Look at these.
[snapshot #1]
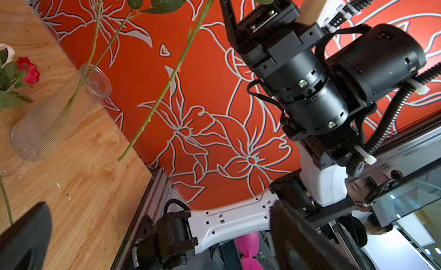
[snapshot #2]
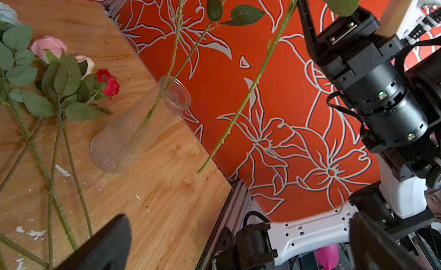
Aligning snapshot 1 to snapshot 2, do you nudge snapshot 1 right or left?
right
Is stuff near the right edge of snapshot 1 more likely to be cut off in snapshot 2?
yes
